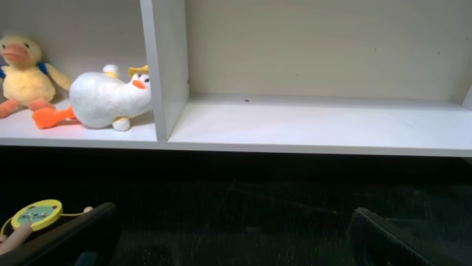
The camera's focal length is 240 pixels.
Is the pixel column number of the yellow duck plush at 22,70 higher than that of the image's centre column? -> No
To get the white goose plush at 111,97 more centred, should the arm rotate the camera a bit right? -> No
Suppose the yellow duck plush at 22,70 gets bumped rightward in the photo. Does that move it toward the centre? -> Yes
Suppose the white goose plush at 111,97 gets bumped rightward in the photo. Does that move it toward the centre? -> Yes
